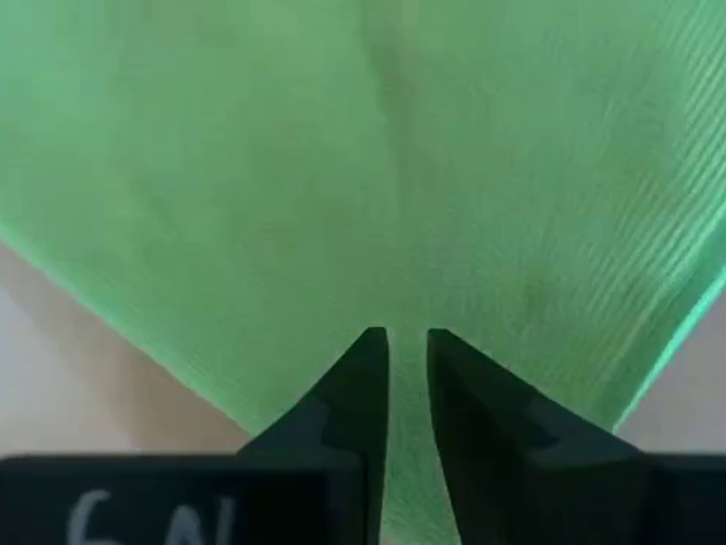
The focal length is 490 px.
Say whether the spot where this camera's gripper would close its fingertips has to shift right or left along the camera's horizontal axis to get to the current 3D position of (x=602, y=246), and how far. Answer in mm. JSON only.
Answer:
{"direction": "right", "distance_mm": 43}

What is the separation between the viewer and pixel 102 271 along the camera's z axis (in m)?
0.15

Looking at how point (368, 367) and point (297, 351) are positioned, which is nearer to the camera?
point (368, 367)

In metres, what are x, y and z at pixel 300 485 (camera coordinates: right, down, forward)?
(-0.004, 0.015, 0.034)

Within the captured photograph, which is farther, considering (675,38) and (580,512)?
(675,38)

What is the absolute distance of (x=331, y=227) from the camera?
5.03 inches

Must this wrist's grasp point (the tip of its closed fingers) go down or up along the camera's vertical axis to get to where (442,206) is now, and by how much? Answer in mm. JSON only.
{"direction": "up", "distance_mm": 34}

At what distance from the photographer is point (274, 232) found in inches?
5.19

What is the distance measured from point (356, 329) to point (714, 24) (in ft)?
0.35

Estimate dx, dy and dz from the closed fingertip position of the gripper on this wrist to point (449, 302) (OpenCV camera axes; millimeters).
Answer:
(9, -11, 11)

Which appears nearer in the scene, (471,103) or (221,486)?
(221,486)

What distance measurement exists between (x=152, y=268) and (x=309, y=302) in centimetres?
4.9

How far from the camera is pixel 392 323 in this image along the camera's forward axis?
0.406ft

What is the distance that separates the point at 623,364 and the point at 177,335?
116 mm

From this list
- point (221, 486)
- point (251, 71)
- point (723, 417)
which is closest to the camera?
point (221, 486)

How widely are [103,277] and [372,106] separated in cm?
9.3

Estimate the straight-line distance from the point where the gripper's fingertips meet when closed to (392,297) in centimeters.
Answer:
2.0

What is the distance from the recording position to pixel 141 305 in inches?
5.65

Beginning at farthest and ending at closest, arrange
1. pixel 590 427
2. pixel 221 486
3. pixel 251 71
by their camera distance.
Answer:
pixel 251 71 → pixel 590 427 → pixel 221 486

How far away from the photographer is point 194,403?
13.9cm

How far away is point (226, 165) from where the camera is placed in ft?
0.44

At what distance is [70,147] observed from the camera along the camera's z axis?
0.484 ft

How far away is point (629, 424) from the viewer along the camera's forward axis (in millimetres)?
110

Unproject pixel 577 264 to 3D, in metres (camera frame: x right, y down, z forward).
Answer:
(0.049, -0.002, 0.113)

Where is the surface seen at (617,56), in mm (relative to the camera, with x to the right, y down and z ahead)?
(58, -49, 110)

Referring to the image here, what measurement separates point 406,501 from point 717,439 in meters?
0.07

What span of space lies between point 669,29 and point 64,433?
7.68 inches
